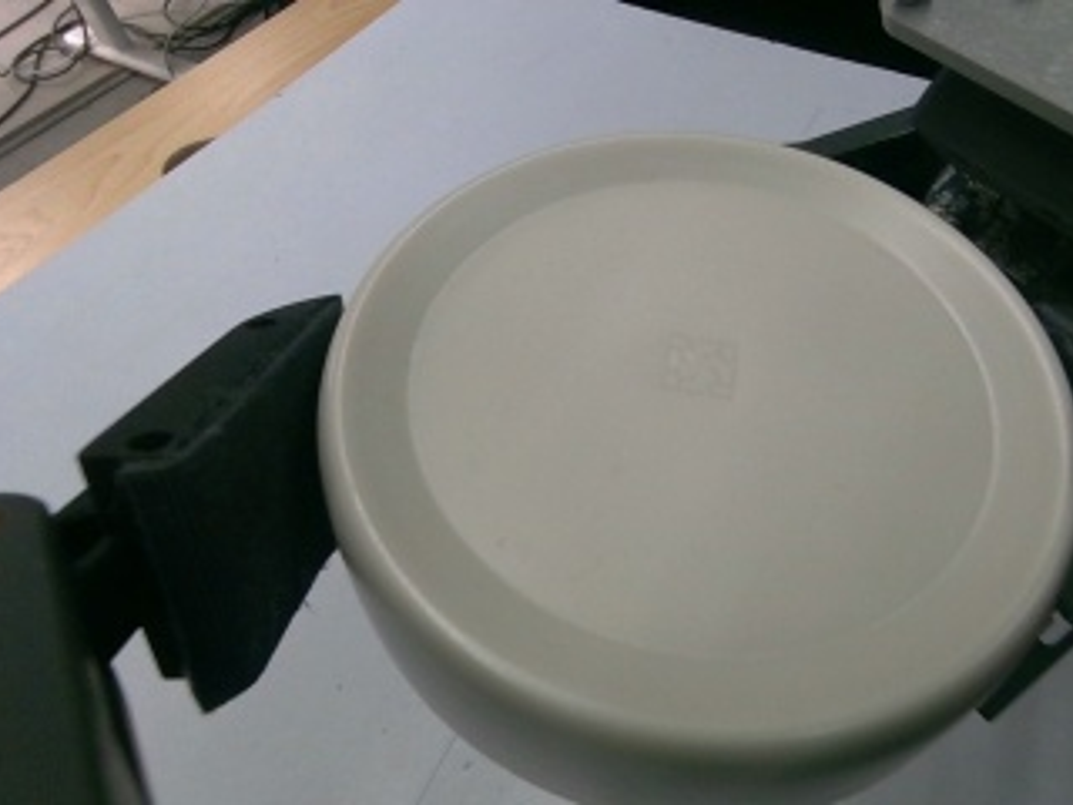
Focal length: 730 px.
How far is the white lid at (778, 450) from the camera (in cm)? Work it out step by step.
True size ~ 7.7 cm
Edge pixels: (330, 497), (1071, 420)
Size in the image = sqrt((1071 - 330)**2 + (497 - 420)**2) = 745 px
Distance = focal length * true size / size in the image = 730 * 7.7 / 745 = 7.5 cm
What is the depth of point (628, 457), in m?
0.075
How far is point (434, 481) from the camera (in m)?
0.072
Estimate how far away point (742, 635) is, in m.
0.065
